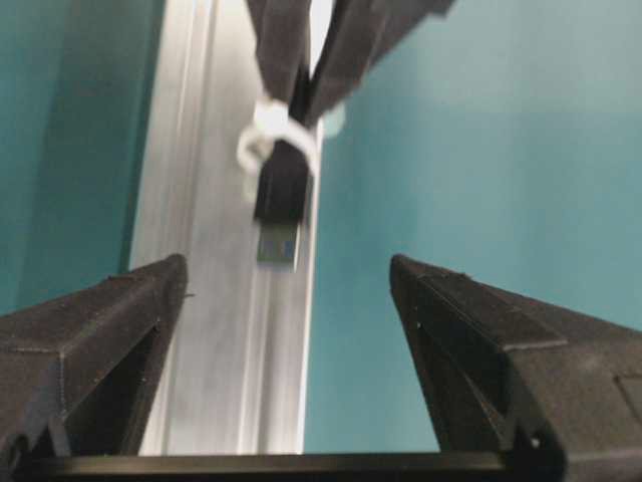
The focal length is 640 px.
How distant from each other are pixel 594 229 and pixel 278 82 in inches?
5.86

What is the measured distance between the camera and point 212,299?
0.204 metres

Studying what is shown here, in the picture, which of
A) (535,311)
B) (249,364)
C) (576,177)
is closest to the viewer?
(535,311)

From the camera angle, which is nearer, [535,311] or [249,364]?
[535,311]

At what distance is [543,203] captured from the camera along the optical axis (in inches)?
9.69

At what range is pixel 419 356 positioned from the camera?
0.473 ft

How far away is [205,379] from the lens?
19.8 centimetres

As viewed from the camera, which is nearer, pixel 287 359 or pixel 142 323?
pixel 142 323

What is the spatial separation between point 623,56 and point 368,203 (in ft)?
0.419

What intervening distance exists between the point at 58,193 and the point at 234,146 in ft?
0.224

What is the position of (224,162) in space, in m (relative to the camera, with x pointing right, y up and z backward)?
(-0.028, 0.025, -0.215)

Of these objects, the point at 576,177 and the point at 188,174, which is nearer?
the point at 188,174

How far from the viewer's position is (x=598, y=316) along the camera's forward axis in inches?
9.32

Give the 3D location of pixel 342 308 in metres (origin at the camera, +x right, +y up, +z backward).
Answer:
(0.012, -0.026, -0.230)

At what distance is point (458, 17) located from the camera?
10.37 inches

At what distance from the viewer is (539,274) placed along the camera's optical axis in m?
0.239

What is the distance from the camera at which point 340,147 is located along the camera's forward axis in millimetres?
246

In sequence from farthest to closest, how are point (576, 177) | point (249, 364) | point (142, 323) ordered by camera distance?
point (576, 177) → point (249, 364) → point (142, 323)

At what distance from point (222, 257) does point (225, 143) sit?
4.0 centimetres

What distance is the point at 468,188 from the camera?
0.245 meters

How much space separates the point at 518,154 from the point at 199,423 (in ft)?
0.513

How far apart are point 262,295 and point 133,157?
0.248 ft

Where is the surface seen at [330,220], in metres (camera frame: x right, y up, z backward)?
(0.008, 0.006, -0.238)
